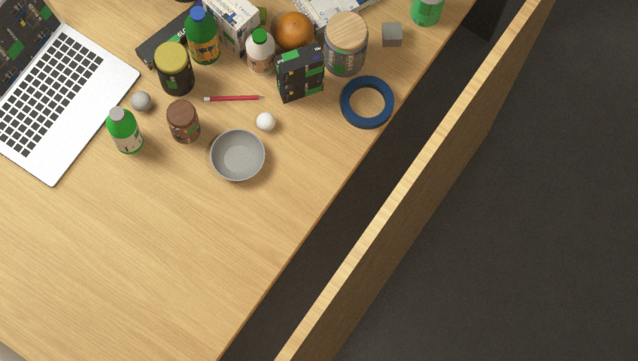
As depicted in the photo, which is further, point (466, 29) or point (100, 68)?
point (466, 29)

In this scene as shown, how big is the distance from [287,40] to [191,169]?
0.33 metres

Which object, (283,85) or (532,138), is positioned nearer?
(283,85)

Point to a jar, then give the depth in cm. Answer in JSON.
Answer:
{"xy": [174, 68], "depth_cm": 218.7}

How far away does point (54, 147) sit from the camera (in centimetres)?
227.2

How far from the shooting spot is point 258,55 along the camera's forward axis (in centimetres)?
223.5

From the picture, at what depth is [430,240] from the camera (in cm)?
297.2

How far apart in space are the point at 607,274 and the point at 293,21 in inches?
47.58

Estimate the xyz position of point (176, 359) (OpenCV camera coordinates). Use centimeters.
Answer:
(-27.9, 35.0, 216.7)

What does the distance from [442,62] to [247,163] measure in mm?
1019

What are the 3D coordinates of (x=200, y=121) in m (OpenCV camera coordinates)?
(-0.247, -0.123, 2.305)

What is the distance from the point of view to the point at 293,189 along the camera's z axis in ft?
7.44

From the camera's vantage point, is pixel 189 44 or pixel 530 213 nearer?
pixel 189 44

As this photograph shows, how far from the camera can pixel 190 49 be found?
229.0 centimetres

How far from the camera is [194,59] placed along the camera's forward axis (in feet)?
7.66

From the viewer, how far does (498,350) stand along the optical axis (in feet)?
9.49

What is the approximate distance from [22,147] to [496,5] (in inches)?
52.16

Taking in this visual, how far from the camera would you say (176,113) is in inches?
86.30

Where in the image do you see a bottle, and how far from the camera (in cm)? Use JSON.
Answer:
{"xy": [260, 53], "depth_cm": 223.1}
